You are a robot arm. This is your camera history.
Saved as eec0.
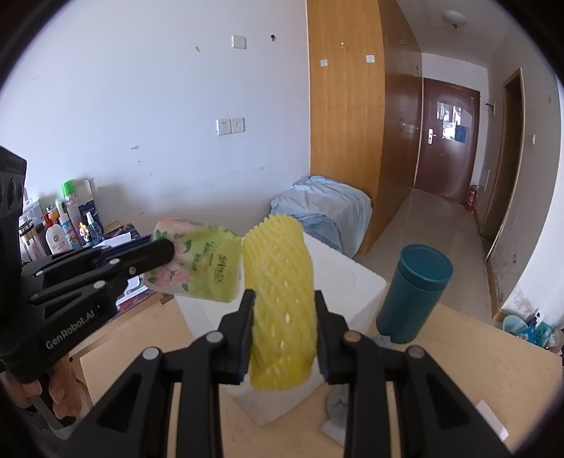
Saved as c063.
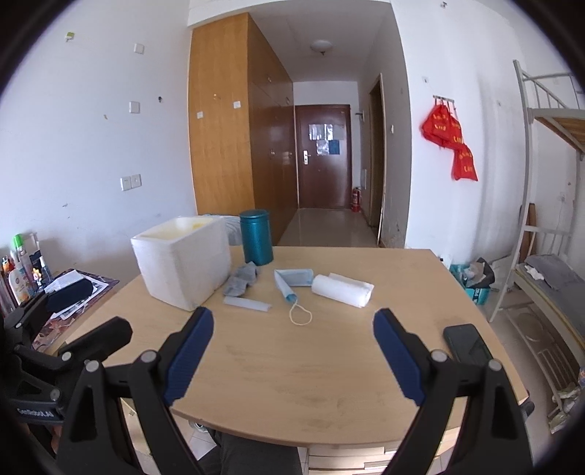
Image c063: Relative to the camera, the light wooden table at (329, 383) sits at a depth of 276 mm.
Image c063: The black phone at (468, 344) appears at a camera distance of 276 mm.
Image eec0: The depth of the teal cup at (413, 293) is 244 mm.
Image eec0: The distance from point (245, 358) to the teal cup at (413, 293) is 258 mm.
